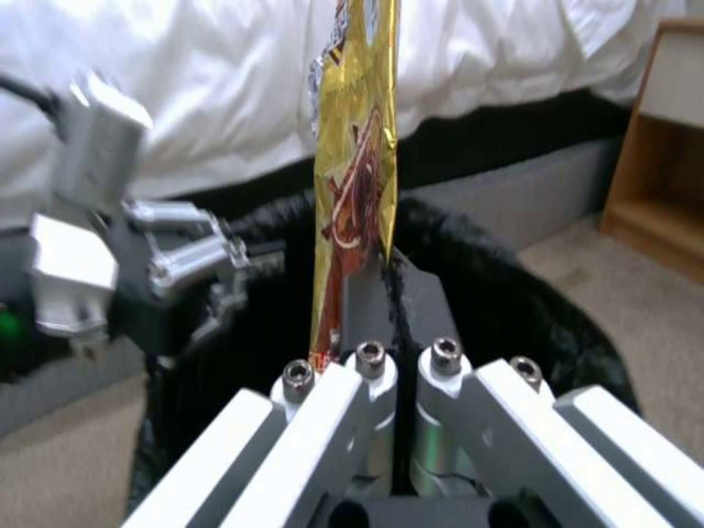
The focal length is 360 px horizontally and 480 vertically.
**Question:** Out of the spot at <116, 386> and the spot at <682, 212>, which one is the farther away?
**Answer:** spot at <682, 212>

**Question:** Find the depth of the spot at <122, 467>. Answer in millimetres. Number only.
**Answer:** 576

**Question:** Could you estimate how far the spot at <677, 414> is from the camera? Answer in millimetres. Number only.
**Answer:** 631

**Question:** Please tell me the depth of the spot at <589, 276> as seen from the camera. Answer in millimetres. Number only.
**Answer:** 929

